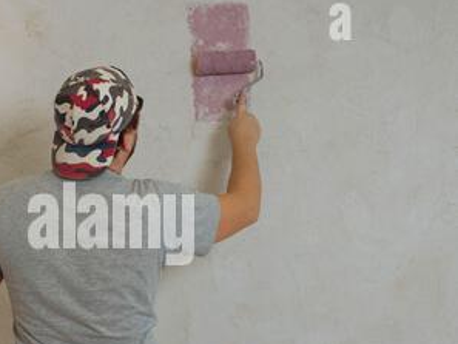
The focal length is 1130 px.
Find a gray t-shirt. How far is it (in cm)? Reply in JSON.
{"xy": [82, 309], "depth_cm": 250.8}
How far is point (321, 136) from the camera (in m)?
2.946
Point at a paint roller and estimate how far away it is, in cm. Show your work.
Pixel: (230, 65)
Edge pixels: (195, 60), (264, 71)
Span in pixels = sqrt((264 - 195)^2 + (71 - 60)^2) = 70 px
Actual span ≈ 17.9 cm
Depth = focal length * actual span / span in pixels = 1130 * 17.9 / 70 = 289.0 cm
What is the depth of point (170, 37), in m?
2.934
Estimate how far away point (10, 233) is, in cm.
250.1
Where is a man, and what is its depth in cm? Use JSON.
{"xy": [84, 286], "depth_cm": 249.3}
